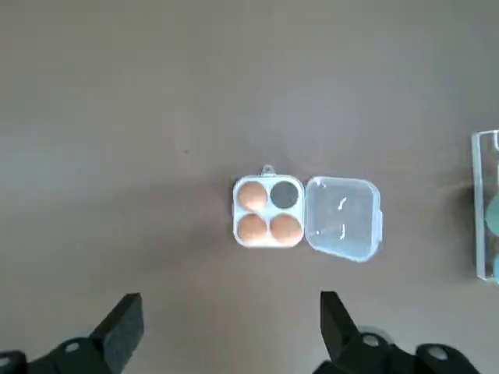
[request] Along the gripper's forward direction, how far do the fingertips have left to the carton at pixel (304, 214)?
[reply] 11.0 inches.
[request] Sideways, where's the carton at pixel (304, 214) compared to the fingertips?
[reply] Right 3.3 inches.
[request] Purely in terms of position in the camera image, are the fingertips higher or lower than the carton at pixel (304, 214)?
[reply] Lower.
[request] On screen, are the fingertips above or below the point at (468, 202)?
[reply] Below.
